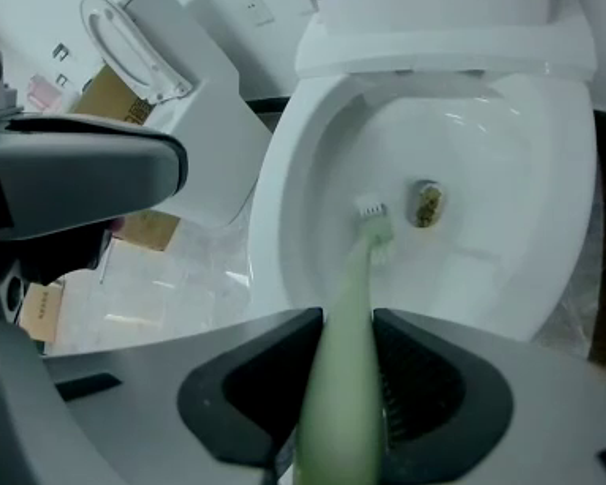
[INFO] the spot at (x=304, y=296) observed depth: 26.9 cm
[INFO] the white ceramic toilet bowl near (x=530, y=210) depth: 15.3 cm
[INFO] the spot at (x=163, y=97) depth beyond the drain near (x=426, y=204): 26.6 cm
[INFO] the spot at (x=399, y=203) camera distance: 43.9 cm
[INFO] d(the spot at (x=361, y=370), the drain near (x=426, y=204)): 45.3 cm
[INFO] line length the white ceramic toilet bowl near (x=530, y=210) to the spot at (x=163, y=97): 103.6 cm
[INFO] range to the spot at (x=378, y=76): 29.3 cm
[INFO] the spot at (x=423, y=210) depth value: 45.4 cm
